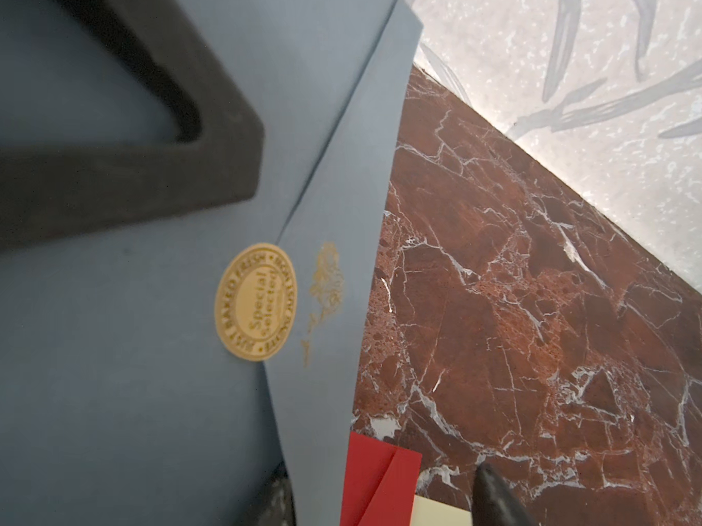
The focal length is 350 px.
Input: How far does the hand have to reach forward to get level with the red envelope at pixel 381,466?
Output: It's 84 millimeters.
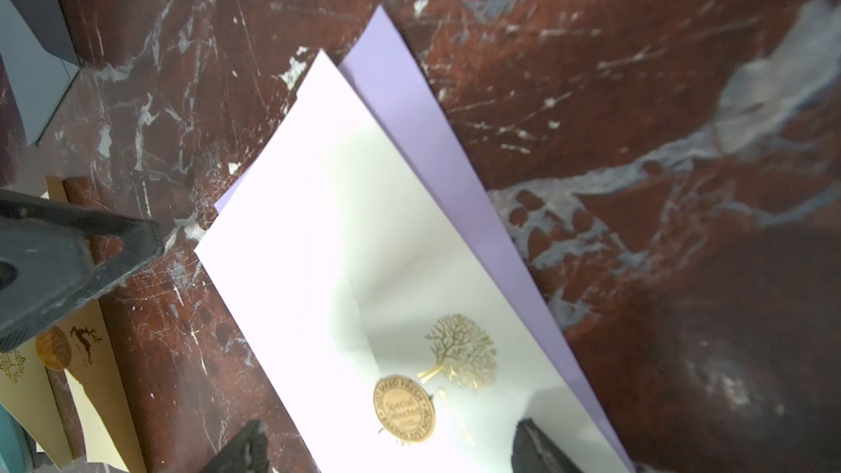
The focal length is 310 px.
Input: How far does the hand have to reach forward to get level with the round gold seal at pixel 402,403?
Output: It's 18 millimeters.
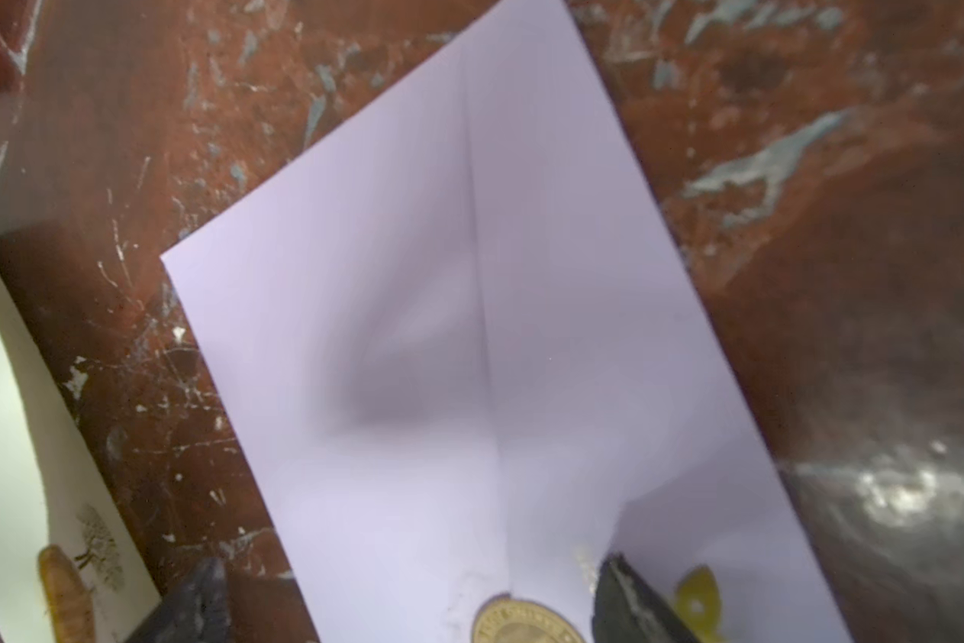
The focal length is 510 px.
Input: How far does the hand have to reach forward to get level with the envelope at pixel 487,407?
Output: It's 21 millimeters.
